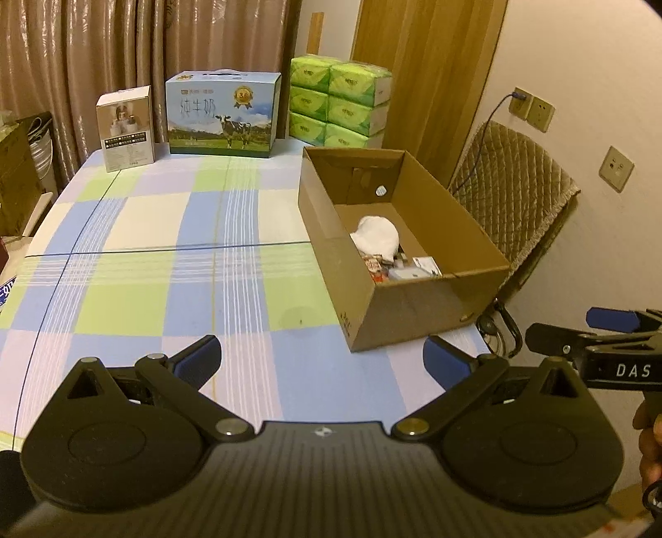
Depth check: is pixel (390, 199) in front of pixel (388, 295) from the camera's point of view?
1) No
2) Yes
1)
Order pixel (143, 84) and pixel (359, 302) by distance to the camera: which is closest?
1) pixel (143, 84)
2) pixel (359, 302)
2)
Pixel (179, 33) or pixel (263, 323), farther from camera?
1) pixel (263, 323)
2) pixel (179, 33)
2)
Compute the depth of pixel (149, 82) in camera coordinates.
1) 66 in
2) 33 in
3) 47 in
3)
